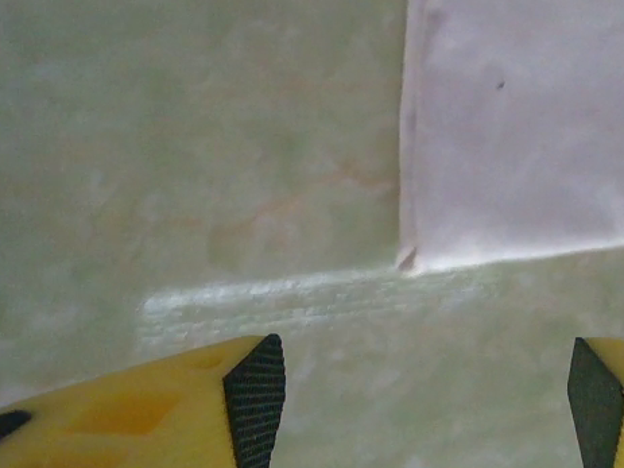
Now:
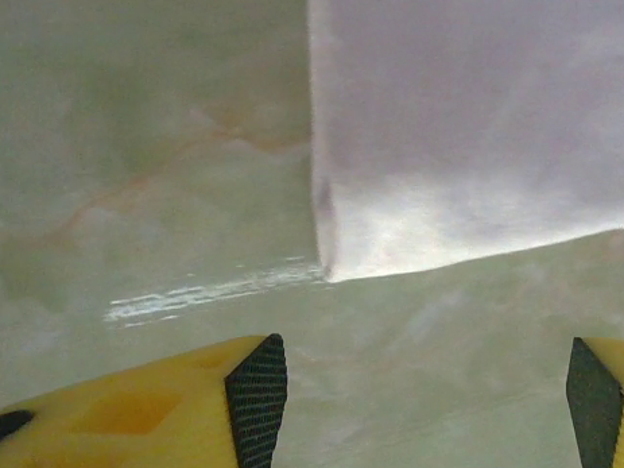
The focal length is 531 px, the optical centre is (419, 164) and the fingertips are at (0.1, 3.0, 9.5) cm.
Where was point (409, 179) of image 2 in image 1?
[463, 210]
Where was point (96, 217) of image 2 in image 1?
[265, 218]
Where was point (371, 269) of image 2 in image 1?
[434, 265]
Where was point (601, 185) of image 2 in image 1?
[578, 221]
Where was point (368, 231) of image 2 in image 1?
[436, 241]
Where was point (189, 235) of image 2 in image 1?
[315, 235]
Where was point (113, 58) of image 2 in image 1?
[287, 128]
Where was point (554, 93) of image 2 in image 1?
[550, 163]
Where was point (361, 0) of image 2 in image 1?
[437, 107]
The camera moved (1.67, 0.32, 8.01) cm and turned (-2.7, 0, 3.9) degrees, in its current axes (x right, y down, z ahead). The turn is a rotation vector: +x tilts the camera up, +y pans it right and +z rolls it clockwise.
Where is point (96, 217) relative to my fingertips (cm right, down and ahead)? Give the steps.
In image 1: (265, 218)
Lens distortion: small
With the camera's turn undone = (265, 218) rotated by (2.7, 0, -3.9) degrees = (269, 203)
Shift in x = 269 - 96 = 173 px
Pixels from centre = 269 - 419 = -150 px
Depth = (focal length * move right - pixels from centre * move ahead) / shift = (531 * 1.67 - (-150) * 8.01) / 173 = (886.77 - (-1201.5)) / 173 = 2088.27 / 173 = 12.1 cm
Right of the camera = (x - centre x) * depth / focal length = (96 - 419) * 12.1 / 531 = -7.4 cm
Down from the camera = (y - centre y) * depth / focal length = (217 - 164) * 12.1 / 531 = 1.2 cm
From the fingertips = (right, down, depth) - fingertips = (-7.4, 1.2, 12.1) - (0.1, 3.0, 9.5) = (-7.5, -1.8, 2.6) cm
Between the fingers? no
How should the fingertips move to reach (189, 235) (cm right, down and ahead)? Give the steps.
In image 1: (315, 235)
Lens distortion: small
With the camera's turn undone = (315, 235) rotated by (2.7, 0, -3.9) degrees = (320, 217)
Shift in x = 320 - 189 = 131 px
Pixels from centre = 320 - 419 = -99 px
Depth = (focal length * move right - pixels from centre * move ahead) / shift = (531 * 1.67 - (-99) * 8.01) / 131 = (886.77 - (-792.99)) / 131 = 1679.76 / 131 = 12.8 cm
Right of the camera = (x - centre x) * depth / focal length = (189 - 419) * 12.8 / 531 = -5.5 cm
Down from the camera = (y - centre y) * depth / focal length = (235 - 164) * 12.8 / 531 = 1.7 cm
From the fingertips = (right, down, depth) - fingertips = (-5.5, 1.7, 12.8) - (0.1, 3.0, 9.5) = (-5.6, -1.3, 3.3) cm
Between the fingers? no
